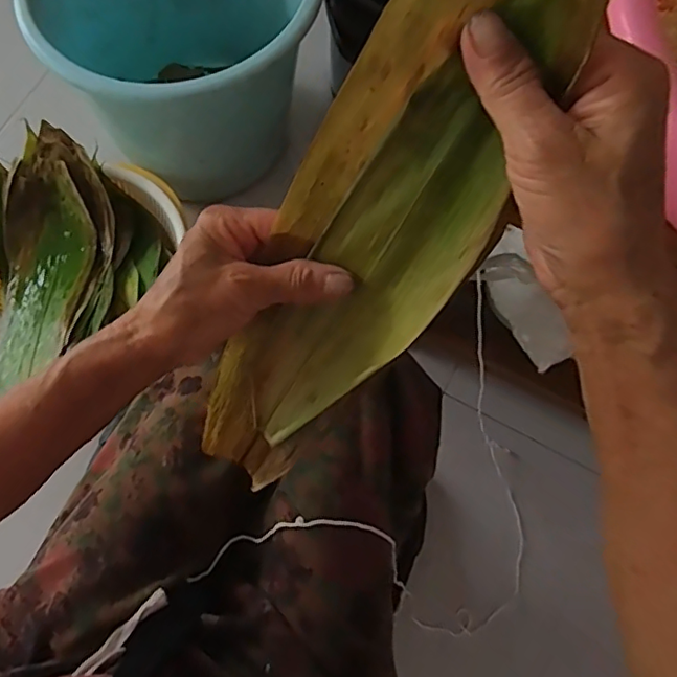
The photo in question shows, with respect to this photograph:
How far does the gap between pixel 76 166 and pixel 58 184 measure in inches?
1.38

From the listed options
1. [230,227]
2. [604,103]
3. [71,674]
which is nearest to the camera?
[604,103]

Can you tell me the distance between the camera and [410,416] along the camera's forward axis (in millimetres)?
475

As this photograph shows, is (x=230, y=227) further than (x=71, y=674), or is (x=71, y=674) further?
(x=71, y=674)

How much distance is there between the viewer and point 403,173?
261mm

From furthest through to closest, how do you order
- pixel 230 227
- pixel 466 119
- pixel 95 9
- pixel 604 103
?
pixel 95 9, pixel 230 227, pixel 466 119, pixel 604 103

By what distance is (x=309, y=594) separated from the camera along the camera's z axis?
1.372 feet

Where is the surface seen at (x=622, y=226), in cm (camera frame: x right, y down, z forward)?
(9.2, -3.8, 20.4)

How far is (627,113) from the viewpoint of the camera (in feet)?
0.675

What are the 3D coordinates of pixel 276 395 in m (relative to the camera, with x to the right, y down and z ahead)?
(-0.039, 0.034, 0.360)

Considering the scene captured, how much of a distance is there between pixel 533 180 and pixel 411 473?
30.7 centimetres

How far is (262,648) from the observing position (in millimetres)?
408

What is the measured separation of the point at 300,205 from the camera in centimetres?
28.1

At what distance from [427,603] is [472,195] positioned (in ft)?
2.103

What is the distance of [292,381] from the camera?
1.150 ft

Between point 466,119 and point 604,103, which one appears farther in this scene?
point 466,119

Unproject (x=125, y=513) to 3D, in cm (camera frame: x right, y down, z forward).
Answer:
(-15.8, 12.7, 42.4)

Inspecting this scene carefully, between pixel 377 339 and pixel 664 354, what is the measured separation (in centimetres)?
13.1

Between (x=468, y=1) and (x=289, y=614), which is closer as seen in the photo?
(x=468, y=1)

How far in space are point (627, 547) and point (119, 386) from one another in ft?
0.766

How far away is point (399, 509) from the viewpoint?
0.473 meters

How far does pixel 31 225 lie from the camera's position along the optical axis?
0.728 metres

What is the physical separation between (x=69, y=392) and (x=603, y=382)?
238 millimetres
